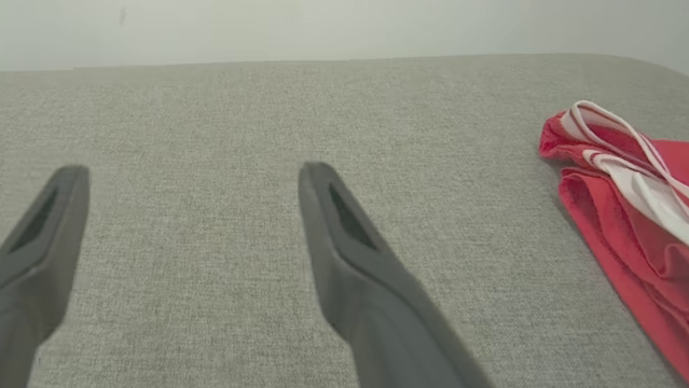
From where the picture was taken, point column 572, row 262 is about 10.3 inches away.
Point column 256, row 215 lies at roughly 10.3 inches from the camera.
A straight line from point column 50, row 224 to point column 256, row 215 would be 6.9 inches long.
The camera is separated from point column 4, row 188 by 10.1 inches.
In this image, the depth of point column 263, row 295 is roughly 8.8 inches.
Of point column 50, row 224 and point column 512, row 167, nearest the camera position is point column 50, row 224.
